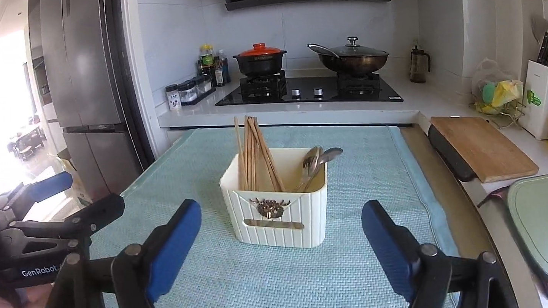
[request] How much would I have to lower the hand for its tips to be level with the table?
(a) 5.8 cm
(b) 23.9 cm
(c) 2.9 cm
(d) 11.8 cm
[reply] b
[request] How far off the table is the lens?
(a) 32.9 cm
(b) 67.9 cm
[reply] a
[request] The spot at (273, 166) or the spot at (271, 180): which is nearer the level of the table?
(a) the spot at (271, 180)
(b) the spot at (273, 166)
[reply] a
